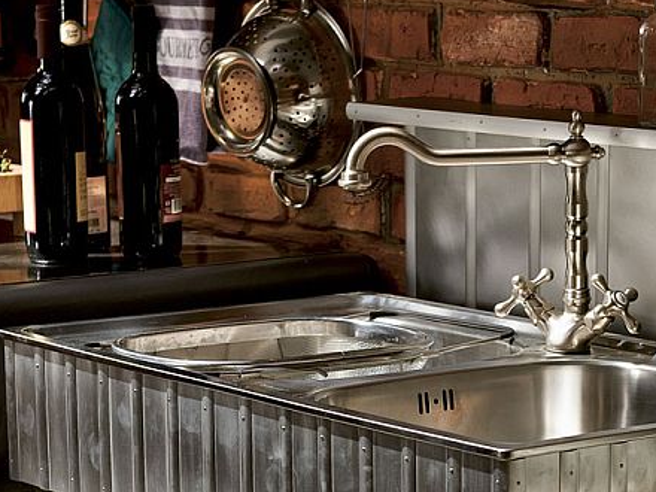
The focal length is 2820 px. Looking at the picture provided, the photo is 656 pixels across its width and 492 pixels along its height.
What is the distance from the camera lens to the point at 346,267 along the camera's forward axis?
13.8 feet

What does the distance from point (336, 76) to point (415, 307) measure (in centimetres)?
56

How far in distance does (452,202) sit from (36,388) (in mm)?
794

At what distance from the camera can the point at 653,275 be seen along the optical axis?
360 cm

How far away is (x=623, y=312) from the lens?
3.35m

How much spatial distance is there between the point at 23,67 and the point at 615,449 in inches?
109

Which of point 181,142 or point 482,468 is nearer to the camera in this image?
point 482,468

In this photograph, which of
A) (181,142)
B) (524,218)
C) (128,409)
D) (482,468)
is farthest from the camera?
(181,142)

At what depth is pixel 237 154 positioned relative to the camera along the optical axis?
14.3ft

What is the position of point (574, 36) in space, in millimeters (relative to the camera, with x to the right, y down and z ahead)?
(335, -284, 3821)

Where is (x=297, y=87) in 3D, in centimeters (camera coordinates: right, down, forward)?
(-5, -24, 428)

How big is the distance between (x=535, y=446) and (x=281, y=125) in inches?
69.4

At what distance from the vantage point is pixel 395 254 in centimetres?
429

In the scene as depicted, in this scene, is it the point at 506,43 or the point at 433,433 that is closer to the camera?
the point at 433,433

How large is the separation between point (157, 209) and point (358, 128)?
0.36 metres

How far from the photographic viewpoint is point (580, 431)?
3.35 meters

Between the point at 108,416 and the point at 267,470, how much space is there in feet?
1.24

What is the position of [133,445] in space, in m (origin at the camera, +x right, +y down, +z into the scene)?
(-0.22, 0.23, 3.26)

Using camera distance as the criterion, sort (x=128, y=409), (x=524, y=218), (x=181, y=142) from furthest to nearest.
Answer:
(x=181, y=142) > (x=524, y=218) > (x=128, y=409)

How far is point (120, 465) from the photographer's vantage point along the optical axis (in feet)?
10.8

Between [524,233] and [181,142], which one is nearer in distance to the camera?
[524,233]

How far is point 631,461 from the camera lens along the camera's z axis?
2.71m

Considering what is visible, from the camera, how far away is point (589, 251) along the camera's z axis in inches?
146
